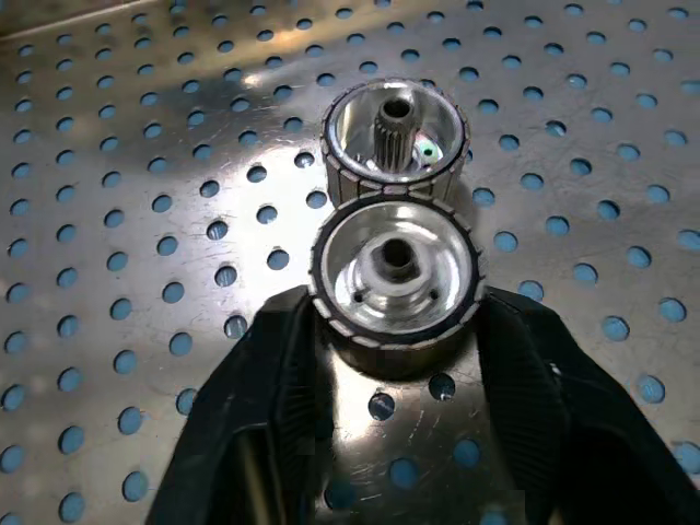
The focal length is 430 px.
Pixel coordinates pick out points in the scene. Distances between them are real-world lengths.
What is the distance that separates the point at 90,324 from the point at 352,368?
7.2cm

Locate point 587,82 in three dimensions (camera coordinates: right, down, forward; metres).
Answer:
(0.080, -0.059, 0.140)

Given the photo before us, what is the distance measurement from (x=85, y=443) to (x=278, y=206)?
78 mm

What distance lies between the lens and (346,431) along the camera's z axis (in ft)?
0.322

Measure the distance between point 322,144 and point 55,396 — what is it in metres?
0.093

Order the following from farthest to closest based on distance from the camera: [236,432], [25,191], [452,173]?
[25,191], [452,173], [236,432]

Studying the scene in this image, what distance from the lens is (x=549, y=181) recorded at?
0.125 meters

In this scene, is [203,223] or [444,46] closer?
[203,223]

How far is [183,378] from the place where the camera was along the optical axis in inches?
4.23

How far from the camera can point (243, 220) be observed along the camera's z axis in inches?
4.96

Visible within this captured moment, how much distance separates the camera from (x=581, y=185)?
12.3cm

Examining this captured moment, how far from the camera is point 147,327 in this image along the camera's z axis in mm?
114

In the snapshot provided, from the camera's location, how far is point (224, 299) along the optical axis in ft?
0.379

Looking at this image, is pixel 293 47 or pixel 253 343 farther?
pixel 293 47

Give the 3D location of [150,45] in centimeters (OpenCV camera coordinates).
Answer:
(-7.4, -8.2, 16.2)

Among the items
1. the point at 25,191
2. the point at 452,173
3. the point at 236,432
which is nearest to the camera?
the point at 236,432

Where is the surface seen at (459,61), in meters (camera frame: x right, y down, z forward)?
(0.040, -0.070, 0.149)

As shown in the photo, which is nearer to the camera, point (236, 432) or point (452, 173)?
point (236, 432)

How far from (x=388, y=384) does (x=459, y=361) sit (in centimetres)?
1.8

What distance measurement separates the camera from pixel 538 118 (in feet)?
0.443

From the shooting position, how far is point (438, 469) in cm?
9.3

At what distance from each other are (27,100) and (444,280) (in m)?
0.163

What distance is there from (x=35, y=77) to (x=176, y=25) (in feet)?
0.181
